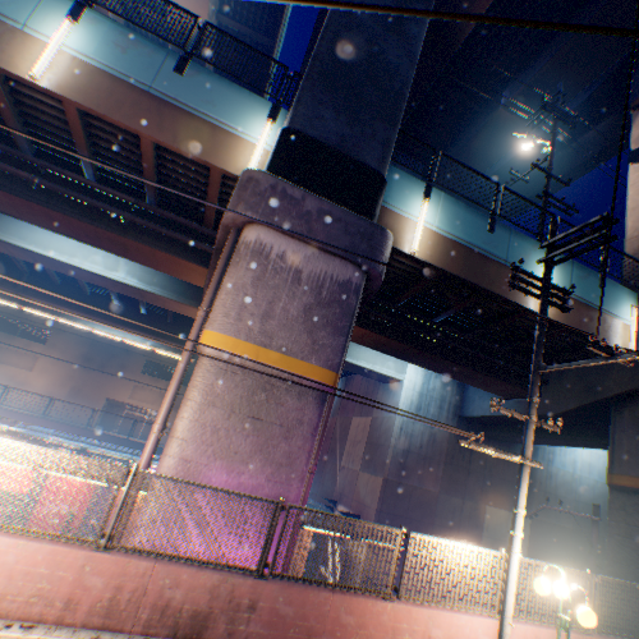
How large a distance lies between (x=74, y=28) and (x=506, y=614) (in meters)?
15.9

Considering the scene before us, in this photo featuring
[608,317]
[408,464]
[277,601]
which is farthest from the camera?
[408,464]

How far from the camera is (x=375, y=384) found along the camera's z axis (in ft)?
79.5

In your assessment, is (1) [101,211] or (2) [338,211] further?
(1) [101,211]

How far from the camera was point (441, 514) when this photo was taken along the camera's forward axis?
19.7 meters

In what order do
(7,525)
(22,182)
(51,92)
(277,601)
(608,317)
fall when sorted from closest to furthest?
(7,525)
(277,601)
(51,92)
(22,182)
(608,317)

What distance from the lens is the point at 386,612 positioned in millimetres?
7251

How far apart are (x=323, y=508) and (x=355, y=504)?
88.6 inches

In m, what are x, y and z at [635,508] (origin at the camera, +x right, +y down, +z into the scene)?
(10.05, 5.99, 12.02)

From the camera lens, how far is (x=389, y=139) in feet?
38.8

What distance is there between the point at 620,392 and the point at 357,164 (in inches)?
459

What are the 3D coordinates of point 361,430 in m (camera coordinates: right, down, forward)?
(2.53, 6.54, 23.78)

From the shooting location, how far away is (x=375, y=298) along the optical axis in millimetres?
14814

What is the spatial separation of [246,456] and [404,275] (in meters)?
7.97

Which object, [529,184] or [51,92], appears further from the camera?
[529,184]

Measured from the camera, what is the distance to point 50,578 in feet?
19.9

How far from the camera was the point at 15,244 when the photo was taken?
56.6ft

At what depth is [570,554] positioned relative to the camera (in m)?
21.4

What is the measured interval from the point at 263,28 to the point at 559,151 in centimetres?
1857

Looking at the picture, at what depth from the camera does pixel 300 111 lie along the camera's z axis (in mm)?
11147

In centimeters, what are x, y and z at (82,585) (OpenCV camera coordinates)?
(-343, 390, 615)

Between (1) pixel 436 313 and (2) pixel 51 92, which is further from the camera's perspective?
(1) pixel 436 313

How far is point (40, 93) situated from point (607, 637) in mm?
18602
